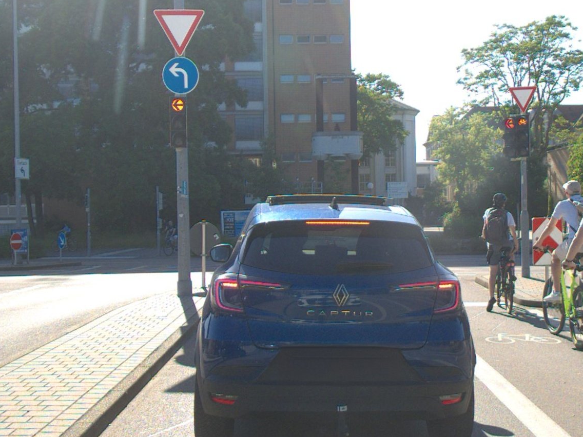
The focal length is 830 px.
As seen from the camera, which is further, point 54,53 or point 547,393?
point 54,53

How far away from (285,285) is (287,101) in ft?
248

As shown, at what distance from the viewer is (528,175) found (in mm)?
38188

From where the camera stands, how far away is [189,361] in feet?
27.5

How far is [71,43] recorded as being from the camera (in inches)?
1955

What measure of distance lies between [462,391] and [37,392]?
339 cm

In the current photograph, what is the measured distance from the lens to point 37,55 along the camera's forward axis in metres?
50.5

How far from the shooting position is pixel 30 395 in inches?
252

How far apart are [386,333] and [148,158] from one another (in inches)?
1887

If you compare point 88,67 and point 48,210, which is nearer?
point 88,67

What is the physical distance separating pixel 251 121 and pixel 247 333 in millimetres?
75522

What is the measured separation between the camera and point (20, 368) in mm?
7520

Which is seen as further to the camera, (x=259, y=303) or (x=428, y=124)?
(x=428, y=124)

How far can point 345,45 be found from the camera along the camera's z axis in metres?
79.5

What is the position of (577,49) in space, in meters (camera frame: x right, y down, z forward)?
(23.93, -13.51, 68.30)

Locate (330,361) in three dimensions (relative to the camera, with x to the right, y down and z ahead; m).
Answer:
(0.23, 0.81, 4.90)

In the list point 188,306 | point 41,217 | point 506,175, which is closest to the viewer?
point 188,306

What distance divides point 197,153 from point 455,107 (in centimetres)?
2778

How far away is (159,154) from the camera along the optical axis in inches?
2522

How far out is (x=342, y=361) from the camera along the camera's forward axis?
15.7 ft

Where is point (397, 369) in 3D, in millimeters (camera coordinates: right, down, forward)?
(625, 844, 4847)

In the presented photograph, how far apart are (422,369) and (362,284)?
59 centimetres

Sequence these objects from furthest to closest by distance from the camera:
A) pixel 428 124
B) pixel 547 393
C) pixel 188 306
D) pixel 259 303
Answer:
pixel 428 124 → pixel 188 306 → pixel 547 393 → pixel 259 303
